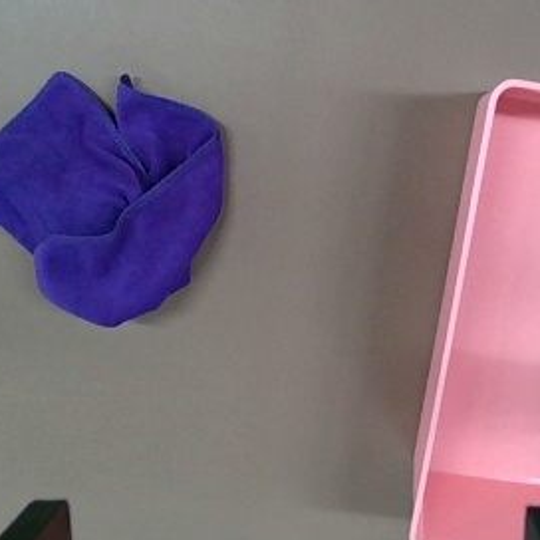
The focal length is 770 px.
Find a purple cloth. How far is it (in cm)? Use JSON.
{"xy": [104, 197], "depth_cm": 54.5}
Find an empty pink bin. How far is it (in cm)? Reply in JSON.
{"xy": [439, 360], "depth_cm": 51.3}
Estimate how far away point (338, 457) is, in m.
0.620
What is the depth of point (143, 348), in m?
0.599
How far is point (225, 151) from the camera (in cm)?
56.6
